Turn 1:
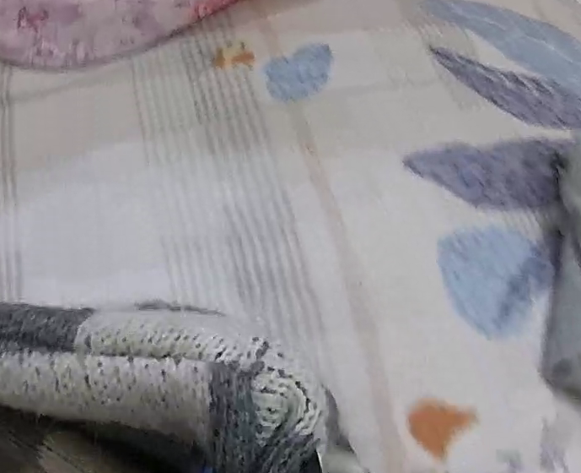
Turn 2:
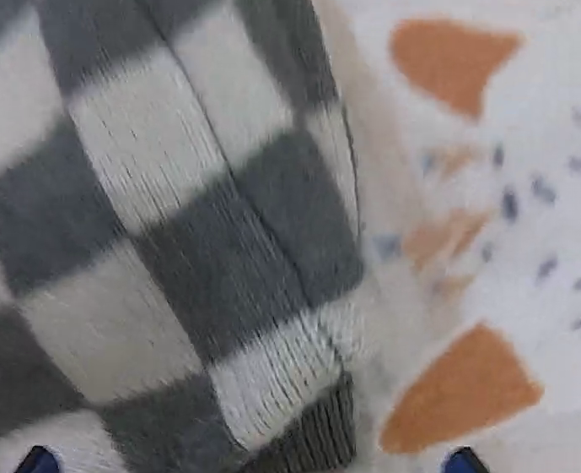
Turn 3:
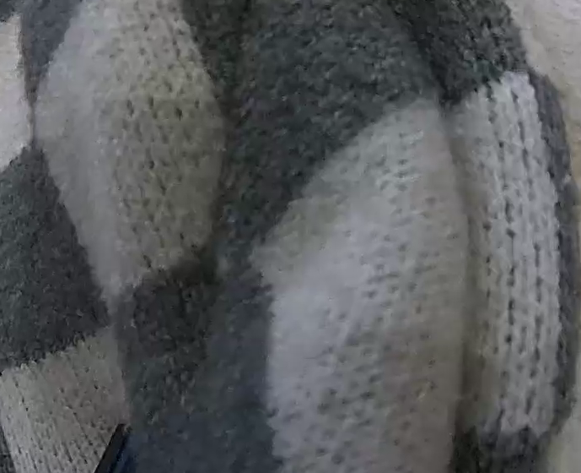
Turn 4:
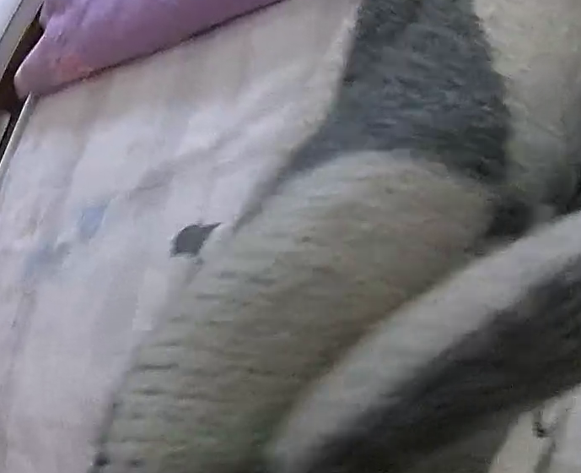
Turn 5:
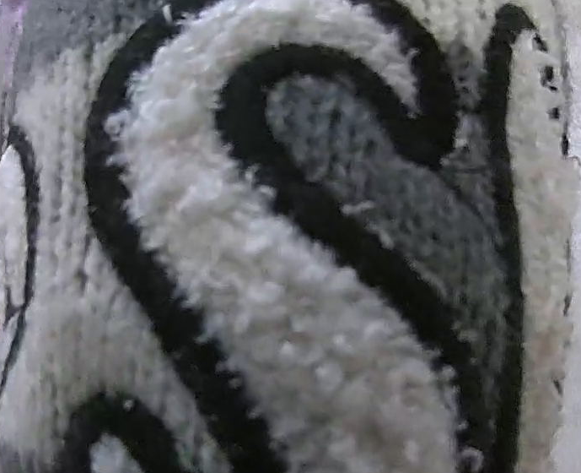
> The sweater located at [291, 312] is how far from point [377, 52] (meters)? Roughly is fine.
0.03 m
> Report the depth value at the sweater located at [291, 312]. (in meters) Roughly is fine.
0.05 m
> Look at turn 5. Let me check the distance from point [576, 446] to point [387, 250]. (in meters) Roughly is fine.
0.23 m
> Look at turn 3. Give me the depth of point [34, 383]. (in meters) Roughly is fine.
0.13 m
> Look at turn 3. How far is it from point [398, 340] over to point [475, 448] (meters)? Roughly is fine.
0.02 m
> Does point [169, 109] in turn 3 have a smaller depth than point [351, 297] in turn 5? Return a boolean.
false
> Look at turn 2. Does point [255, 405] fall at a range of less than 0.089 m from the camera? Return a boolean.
false
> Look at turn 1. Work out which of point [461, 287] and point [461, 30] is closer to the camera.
point [461, 287]
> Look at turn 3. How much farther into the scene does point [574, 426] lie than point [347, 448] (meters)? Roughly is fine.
0.04 m
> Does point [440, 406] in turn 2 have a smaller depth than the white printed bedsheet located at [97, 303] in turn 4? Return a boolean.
true
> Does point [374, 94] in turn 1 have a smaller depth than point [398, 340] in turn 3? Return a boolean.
false
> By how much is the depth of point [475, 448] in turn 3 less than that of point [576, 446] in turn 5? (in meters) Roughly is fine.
0.15 m
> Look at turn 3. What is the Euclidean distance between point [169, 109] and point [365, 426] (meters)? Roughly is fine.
0.06 m
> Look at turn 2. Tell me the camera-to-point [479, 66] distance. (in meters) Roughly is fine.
0.19 m
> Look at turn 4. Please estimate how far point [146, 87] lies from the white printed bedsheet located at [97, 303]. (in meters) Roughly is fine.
0.32 m
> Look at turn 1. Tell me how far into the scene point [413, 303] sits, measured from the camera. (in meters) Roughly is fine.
0.38 m
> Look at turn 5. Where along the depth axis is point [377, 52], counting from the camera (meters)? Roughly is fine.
0.06 m
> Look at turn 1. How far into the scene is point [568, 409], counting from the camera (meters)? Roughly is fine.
0.35 m
